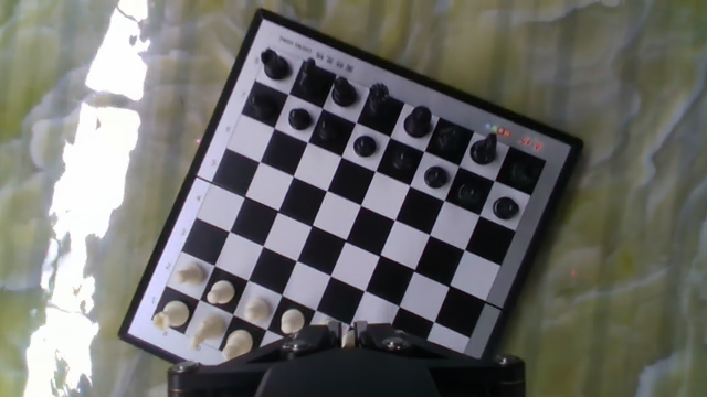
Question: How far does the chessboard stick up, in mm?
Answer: Around 35 mm.

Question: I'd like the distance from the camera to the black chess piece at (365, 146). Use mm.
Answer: Around 290 mm.

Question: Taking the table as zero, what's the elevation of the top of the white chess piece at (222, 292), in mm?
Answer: Around 28 mm.

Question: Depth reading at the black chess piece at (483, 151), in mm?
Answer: Around 282 mm.

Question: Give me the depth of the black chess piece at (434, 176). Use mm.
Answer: Around 286 mm.

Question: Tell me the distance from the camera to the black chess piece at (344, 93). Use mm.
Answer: Around 288 mm.

